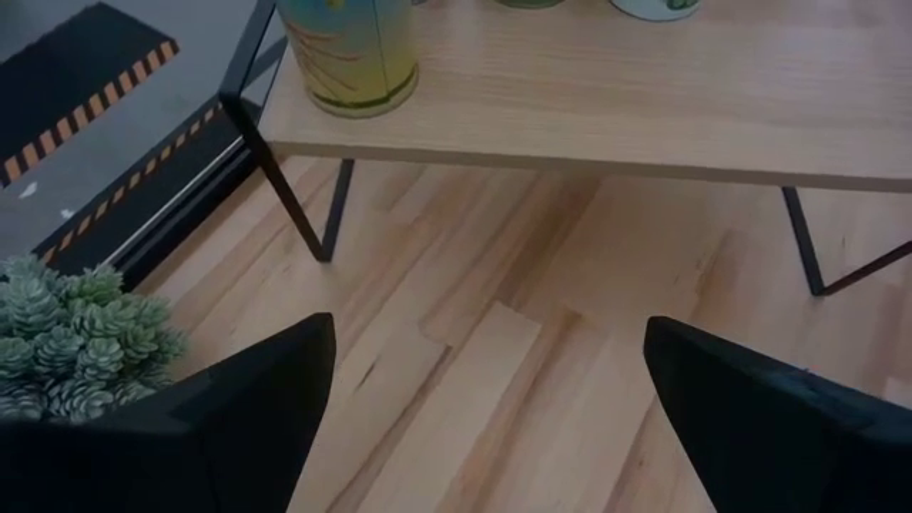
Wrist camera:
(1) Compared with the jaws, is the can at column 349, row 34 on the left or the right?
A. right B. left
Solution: B. left
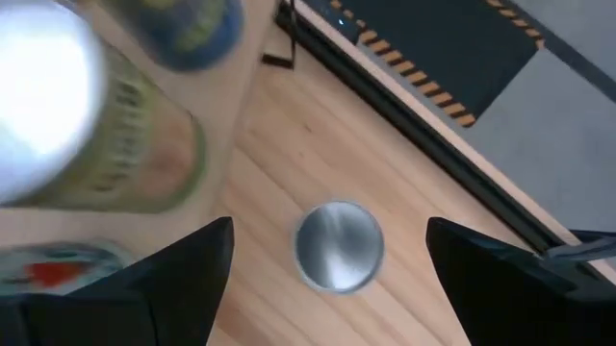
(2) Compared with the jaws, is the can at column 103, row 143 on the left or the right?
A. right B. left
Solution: B. left
